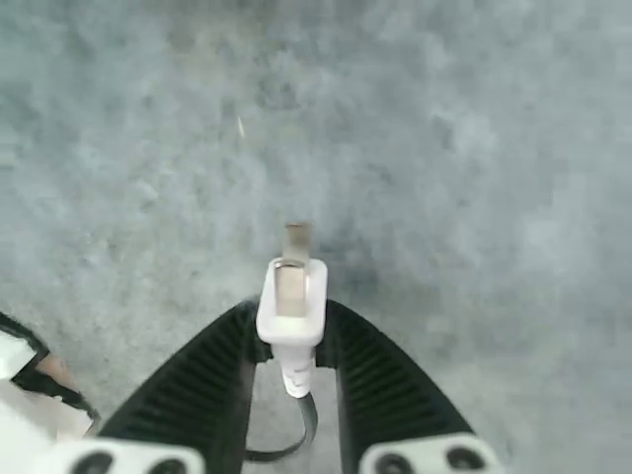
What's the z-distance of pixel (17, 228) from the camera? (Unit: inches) 6.2 in
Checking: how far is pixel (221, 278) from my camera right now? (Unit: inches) 5.5 in
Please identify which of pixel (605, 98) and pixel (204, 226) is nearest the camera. pixel (605, 98)
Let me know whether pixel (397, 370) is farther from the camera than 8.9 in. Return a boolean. false
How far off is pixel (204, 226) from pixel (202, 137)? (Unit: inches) 1.1 in
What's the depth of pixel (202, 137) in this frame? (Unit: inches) 4.3 in
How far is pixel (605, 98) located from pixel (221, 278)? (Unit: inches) 4.3 in
